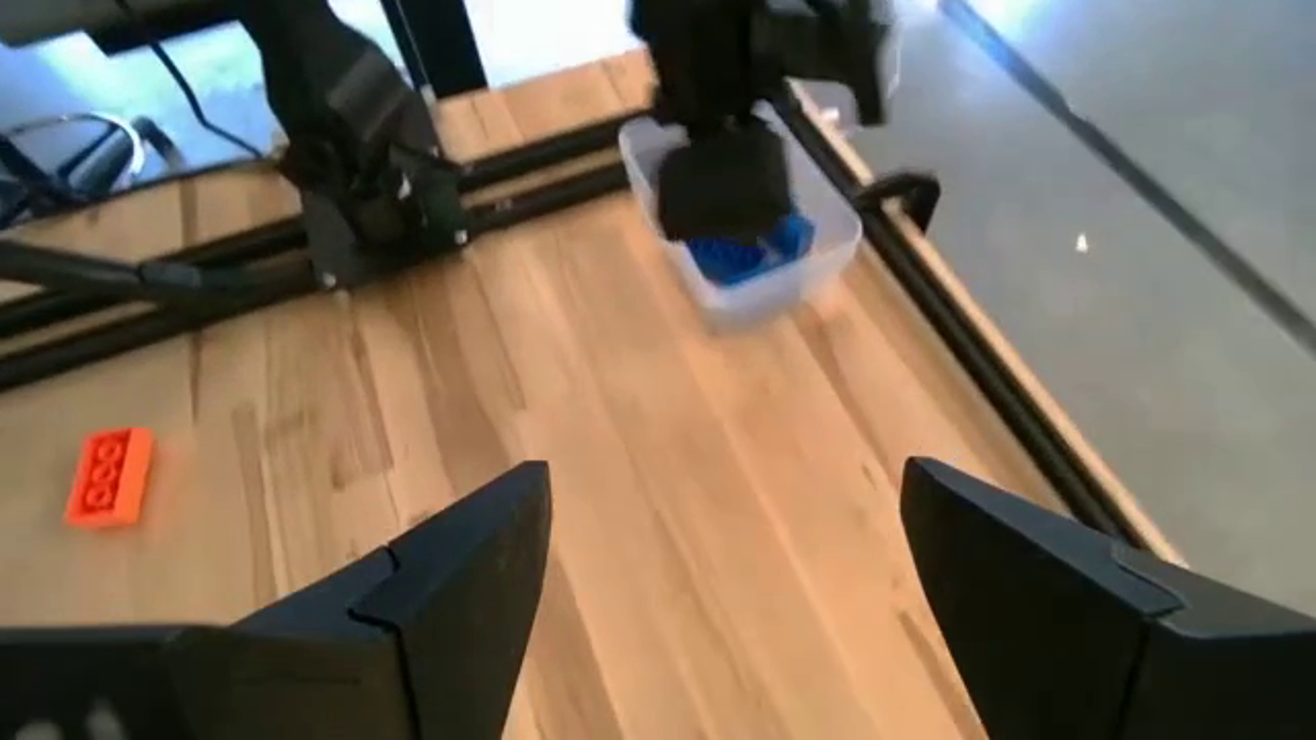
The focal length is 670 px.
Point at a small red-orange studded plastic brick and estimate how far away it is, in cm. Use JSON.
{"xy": [107, 494], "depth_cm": 43.8}
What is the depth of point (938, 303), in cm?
51.8
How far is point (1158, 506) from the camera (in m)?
1.323
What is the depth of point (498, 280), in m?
0.554
